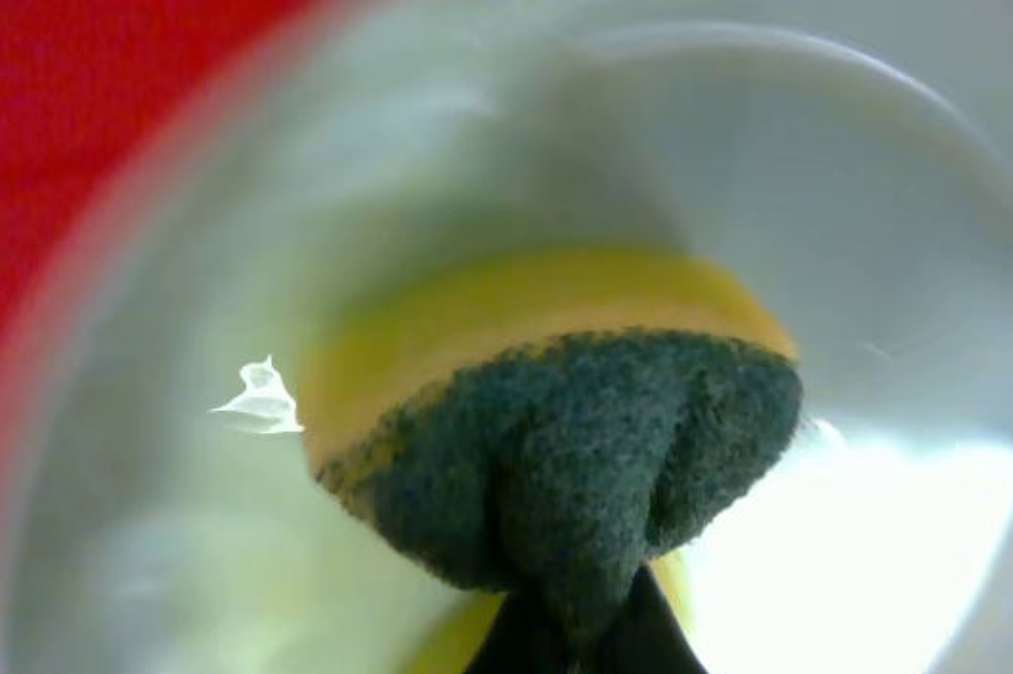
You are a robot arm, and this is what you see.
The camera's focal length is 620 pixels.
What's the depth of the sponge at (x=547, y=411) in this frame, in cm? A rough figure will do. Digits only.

8

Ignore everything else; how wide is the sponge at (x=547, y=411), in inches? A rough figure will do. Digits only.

2

